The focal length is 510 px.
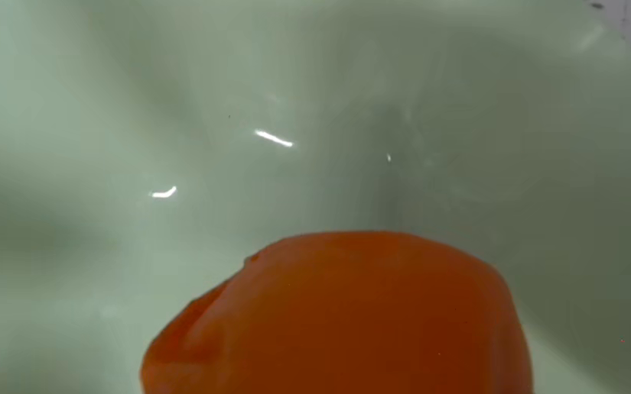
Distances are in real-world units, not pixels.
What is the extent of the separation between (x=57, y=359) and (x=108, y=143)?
0.209 ft

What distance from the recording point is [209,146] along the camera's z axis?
0.553 ft

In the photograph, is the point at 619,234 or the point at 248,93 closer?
the point at 619,234

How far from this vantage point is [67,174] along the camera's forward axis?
15.2cm

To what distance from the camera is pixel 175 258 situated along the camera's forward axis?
175mm

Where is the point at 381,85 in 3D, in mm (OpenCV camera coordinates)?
(20, -31, 149)

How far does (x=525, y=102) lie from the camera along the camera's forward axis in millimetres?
129

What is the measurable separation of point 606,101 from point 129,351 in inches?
6.16

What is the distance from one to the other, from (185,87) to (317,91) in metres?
0.038

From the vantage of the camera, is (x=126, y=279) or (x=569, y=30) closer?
(x=569, y=30)

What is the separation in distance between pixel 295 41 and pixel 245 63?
0.017 meters

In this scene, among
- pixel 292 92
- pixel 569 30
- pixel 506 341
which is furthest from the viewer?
pixel 292 92

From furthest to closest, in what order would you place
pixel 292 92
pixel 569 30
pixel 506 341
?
pixel 292 92
pixel 569 30
pixel 506 341

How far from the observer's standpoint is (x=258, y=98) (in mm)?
159

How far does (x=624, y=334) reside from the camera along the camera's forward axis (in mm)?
130

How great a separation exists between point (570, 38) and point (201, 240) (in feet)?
0.406

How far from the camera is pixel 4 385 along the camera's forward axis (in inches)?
6.14

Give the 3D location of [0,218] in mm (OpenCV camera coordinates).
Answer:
(-84, 4, 146)

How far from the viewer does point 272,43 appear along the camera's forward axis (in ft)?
0.463

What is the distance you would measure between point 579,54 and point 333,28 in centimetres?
6.2

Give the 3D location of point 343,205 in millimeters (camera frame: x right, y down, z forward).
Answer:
(9, 2, 171)

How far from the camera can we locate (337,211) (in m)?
0.172
